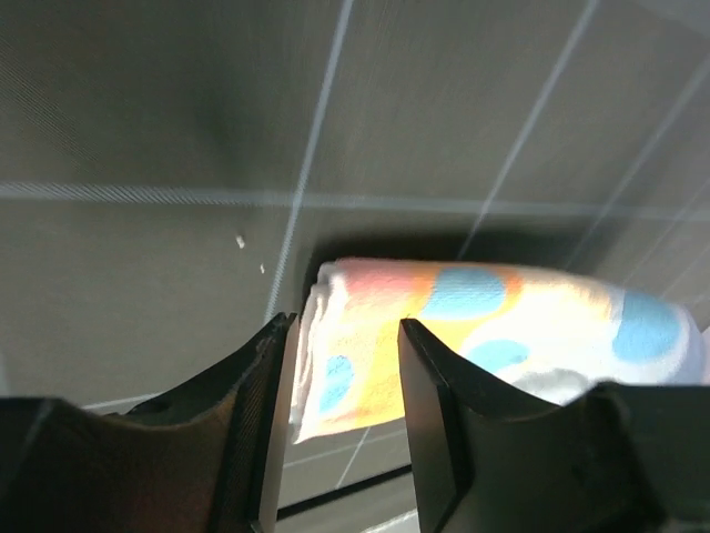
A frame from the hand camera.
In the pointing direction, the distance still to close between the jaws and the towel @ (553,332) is 43 mm.
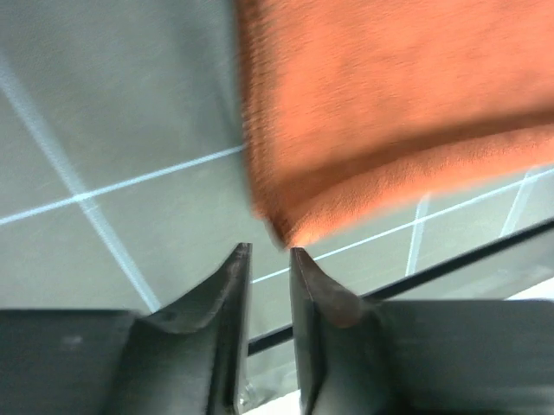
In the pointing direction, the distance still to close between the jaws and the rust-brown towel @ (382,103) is 80 mm.
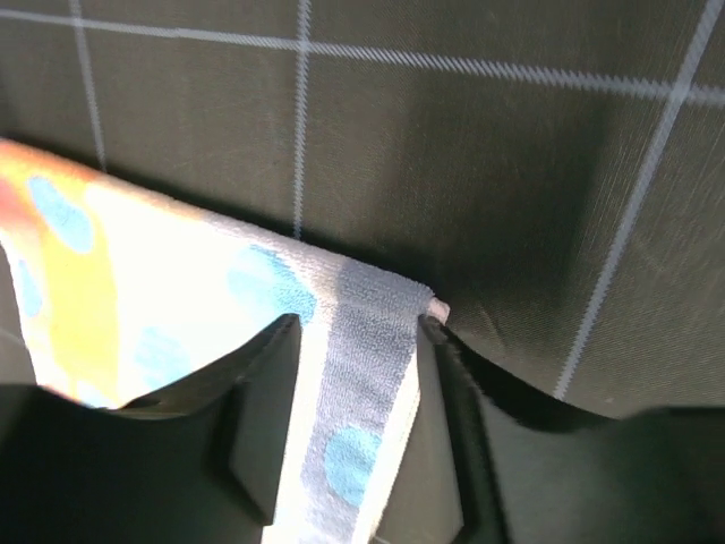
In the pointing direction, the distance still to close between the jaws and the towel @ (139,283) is 48 mm.
